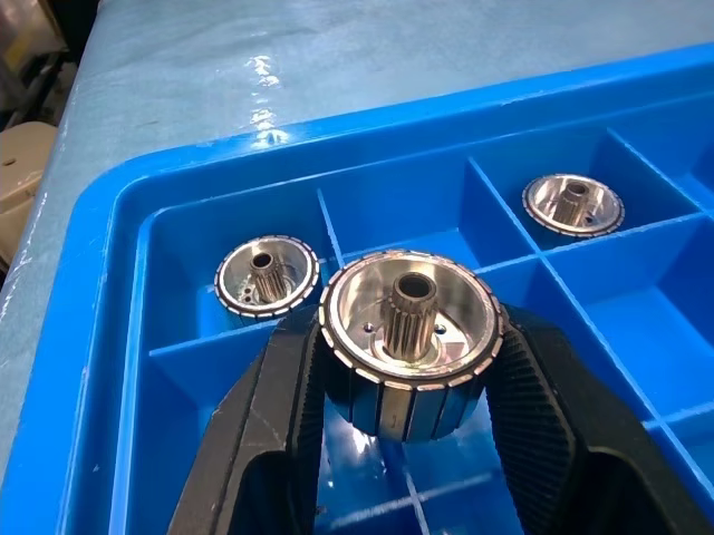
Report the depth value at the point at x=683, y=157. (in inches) approximately 7.4 in
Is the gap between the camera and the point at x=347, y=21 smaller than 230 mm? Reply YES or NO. NO
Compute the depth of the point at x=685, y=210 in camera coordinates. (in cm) approximately 14.7 cm
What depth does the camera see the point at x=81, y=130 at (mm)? approximately 268 mm
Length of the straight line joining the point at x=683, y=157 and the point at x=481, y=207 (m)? approximately 0.103 m
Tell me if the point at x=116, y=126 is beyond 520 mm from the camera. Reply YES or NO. NO
